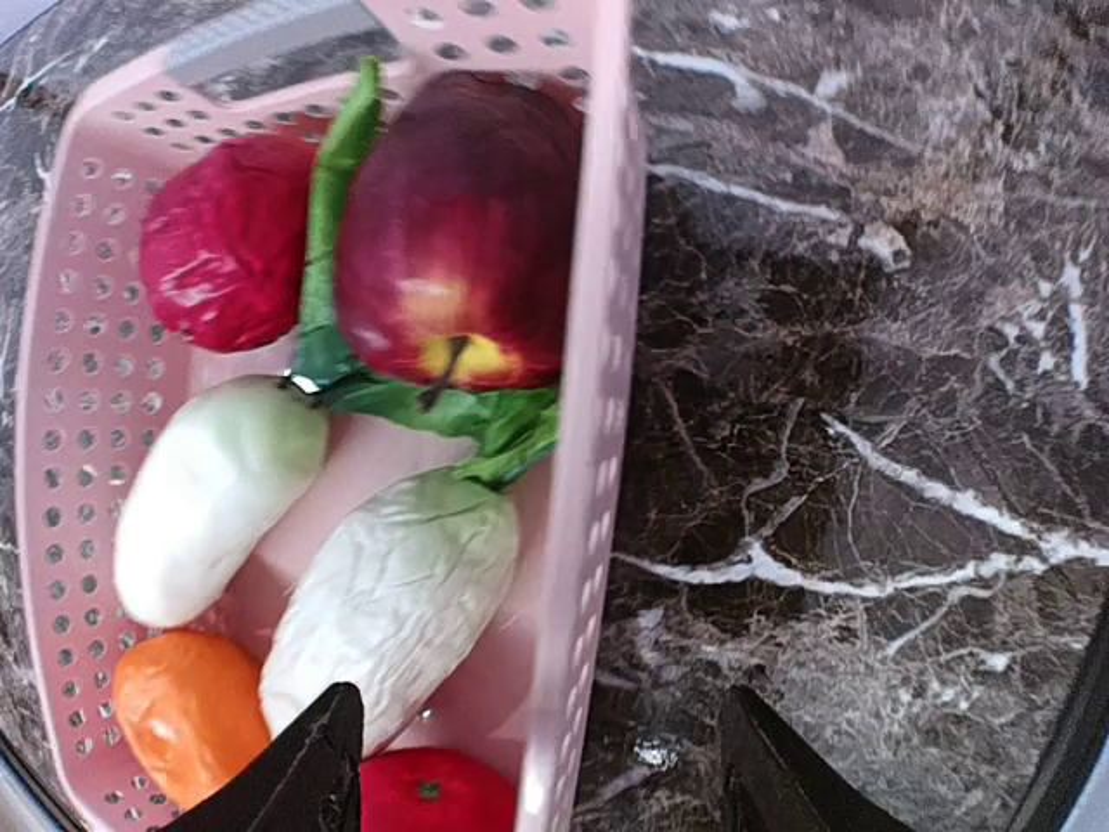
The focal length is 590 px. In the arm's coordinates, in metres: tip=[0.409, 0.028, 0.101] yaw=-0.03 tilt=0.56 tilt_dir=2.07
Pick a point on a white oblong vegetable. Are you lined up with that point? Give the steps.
White oblong vegetable: at (236, 455)
Spot straight below the gripper: (546, 710)
Gap right in the image ≈ -0.104 m
Gap up in the image ≈ 0.044 m
Image right, in the arm's axes = (cos(yaw), sin(yaw)) = (cos(-0.03), sin(-0.03)) = (1.000, -0.030)
Image up, in the arm's axes = (-sin(yaw), cos(yaw)) = (0.030, 1.000)
Move = gap right × image right + gap up × image up = -0.104 × (1.000, -0.030) + 0.044 × (0.030, 1.000) = (-0.103, 0.047) m
Goal = tip + move = (0.409, 0.028) + (-0.103, 0.047) = (0.306, 0.075) m
Length of the move = √((-0.103)² + 0.047²) = 0.113 m
Lined up (within 0.02 m)? 0.113 ≥ 0.02, so no
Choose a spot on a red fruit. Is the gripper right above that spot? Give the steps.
Red fruit: at (226, 226)
Spot straight below the gripper: (546, 710)
Gap right in the image ≈ -0.110 m
Gap up in the image ≈ 0.114 m
Image right, in the arm's axes = (cos(yaw), sin(yaw)) = (cos(-0.03), sin(-0.03)) = (1.000, -0.030)
Image up, in the arm's axes = (-sin(yaw), cos(yaw)) = (0.030, 1.000)
Move = gap right × image right + gap up × image up = -0.110 × (1.000, -0.030) + 0.114 × (0.030, 1.000) = (-0.107, 0.117) m
Goal = tip + move = (0.409, 0.028) + (-0.107, 0.117) = (0.302, 0.145) m
Length of the move = √((-0.107)² + 0.117²) = 0.159 m
Lined up (within 0.02 m)? 0.159 ≥ 0.02, so no
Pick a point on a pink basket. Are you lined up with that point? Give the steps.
Pink basket: at (106, 380)
Spot straight below the gripper: (546, 710)
Gap right in the image ≈ -0.192 m
Gap up in the image ≈ 0.071 m
Image right, in the arm's axes = (cos(yaw), sin(yaw)) = (cos(-0.03), sin(-0.03)) = (1.000, -0.030)
Image up, in the arm's axes = (-sin(yaw), cos(yaw)) = (0.030, 1.000)
Move = gap right × image right + gap up × image up = -0.192 × (1.000, -0.030) + 0.071 × (0.030, 1.000) = (-0.190, 0.077) m
Goal = tip + move = (0.409, 0.028) + (-0.190, 0.077) = (0.219, 0.105) m
Length of the move = √((-0.190)² + 0.077²) = 0.205 m
Lined up (within 0.02 m)? 0.205 ≥ 0.02, so no
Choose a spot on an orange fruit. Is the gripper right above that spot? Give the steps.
Orange fruit: at (191, 718)
Spot straight below the gripper: (546, 710)
Gap right in the image ≈ -0.140 m
Gap up in the image ≈ -0.050 m
Image right, in the arm's axes = (cos(yaw), sin(yaw)) = (cos(-0.03), sin(-0.03)) = (1.000, -0.030)
Image up, in the arm's axes = (-sin(yaw), cos(yaw)) = (0.030, 1.000)
Move = gap right × image right + gap up × image up = -0.140 × (1.000, -0.030) + (-0.050) × (0.030, 1.000) = (-0.142, -0.046) m
Goal = tip + move = (0.409, 0.028) + (-0.142, -0.046) = (0.267, -0.018) m
Length of the move = √((-0.142)² + (-0.046)²) = 0.149 m
Lined up (within 0.02 m)? 0.149 ≥ 0.02, so no
